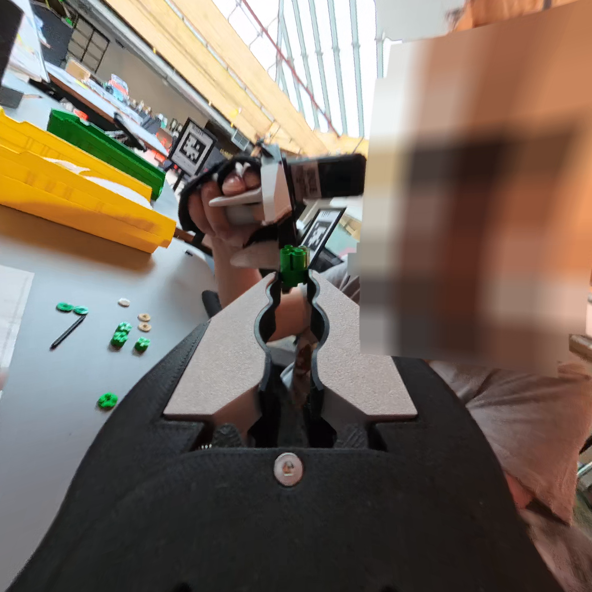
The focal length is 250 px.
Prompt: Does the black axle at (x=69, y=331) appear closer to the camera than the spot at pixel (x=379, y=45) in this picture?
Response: Yes

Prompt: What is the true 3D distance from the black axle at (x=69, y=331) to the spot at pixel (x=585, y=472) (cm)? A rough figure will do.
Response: ~484 centimetres

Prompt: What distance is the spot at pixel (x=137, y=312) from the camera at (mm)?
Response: ~392 millimetres

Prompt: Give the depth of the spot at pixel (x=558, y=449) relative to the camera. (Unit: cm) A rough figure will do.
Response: ~27 centimetres

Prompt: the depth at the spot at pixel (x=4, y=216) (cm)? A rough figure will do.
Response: ~38 centimetres

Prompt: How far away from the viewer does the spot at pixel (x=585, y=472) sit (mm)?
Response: ~2856 millimetres

